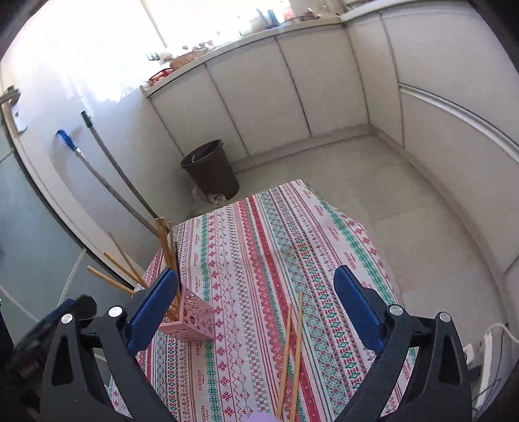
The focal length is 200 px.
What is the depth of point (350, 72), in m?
0.81
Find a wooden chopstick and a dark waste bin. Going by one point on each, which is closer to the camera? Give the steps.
Wooden chopstick: pixel (289, 315), depth ≈ 28.9 cm
Dark waste bin: pixel (208, 166), depth ≈ 95.9 cm
Comparison: 28.9 < 95.9
Closer to the camera: wooden chopstick
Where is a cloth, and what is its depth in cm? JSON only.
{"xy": [249, 255], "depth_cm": 41.1}
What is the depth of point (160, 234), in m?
0.24
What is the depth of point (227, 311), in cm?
34.1
